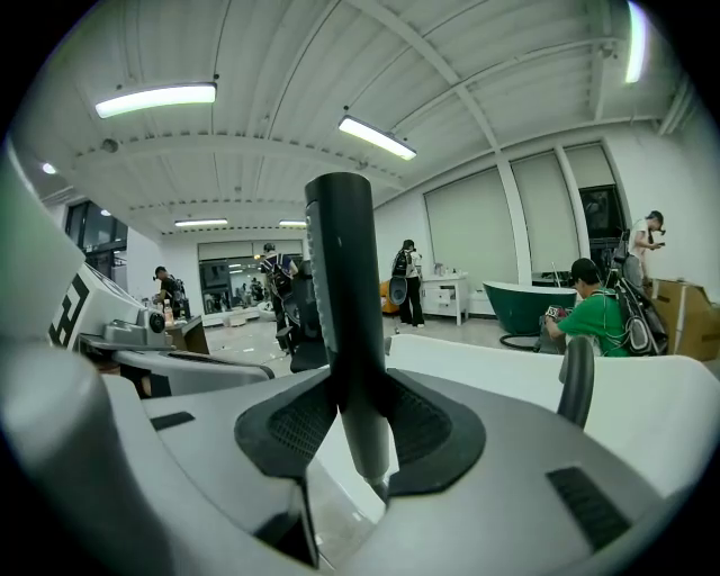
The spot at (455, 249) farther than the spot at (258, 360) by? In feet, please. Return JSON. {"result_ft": 2.7}
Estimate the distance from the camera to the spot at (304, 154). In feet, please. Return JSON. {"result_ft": 6.6}
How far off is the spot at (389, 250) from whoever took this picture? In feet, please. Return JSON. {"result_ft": 13.7}
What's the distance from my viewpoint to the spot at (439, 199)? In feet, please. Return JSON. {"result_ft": 10.1}
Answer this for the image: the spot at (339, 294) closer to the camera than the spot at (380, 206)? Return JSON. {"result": true}
